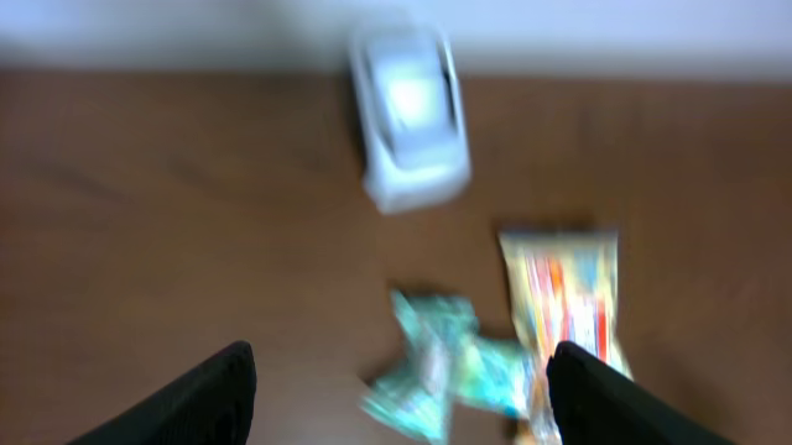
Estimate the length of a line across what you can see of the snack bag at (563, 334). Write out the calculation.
True size ≈ 8.7 cm
Edges: (520, 339), (614, 330)
Size in the image = sqrt((614 - 520)^2 + (339 - 330)^2) = 94 px
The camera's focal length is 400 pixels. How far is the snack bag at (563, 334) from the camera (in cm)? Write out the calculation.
Depth = focal length * true size / size in the image = 400 * 8.7 / 94 = 37.0 cm
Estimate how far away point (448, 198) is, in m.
0.408
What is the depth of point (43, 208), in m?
0.304
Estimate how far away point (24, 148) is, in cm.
30.7
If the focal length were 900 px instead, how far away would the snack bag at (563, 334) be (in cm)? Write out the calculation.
Depth = focal length * true size / size in the image = 900 * 8.7 / 94 = 83.3 cm
